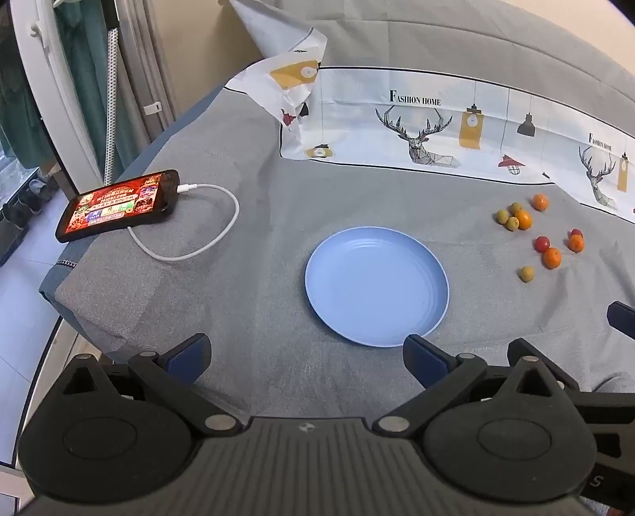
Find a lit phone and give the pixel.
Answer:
[118, 204]

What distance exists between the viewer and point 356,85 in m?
0.580

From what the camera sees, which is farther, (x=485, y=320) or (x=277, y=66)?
(x=277, y=66)

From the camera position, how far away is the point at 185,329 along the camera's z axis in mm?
261

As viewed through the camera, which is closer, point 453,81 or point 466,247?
point 466,247

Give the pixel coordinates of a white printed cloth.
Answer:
(435, 128)

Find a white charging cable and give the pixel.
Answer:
(206, 247)

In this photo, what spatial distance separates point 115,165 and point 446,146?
88.7 centimetres

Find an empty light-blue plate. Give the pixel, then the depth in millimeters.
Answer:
(377, 286), 392 millimeters

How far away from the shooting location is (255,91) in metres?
0.486

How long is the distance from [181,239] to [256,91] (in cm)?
37.4

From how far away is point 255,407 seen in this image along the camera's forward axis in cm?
30.2

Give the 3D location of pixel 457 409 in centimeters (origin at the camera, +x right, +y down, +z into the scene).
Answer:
(3.7, 3.6, 6.1)

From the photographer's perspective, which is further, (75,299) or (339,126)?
(339,126)

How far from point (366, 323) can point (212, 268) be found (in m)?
0.196

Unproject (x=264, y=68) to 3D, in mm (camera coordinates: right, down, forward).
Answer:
(-93, -406, 507)

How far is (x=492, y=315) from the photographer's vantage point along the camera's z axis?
0.358 metres

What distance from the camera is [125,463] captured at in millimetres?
40

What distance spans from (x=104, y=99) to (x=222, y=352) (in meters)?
0.765

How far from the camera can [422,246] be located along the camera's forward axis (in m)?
0.410

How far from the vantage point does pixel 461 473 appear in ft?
0.132
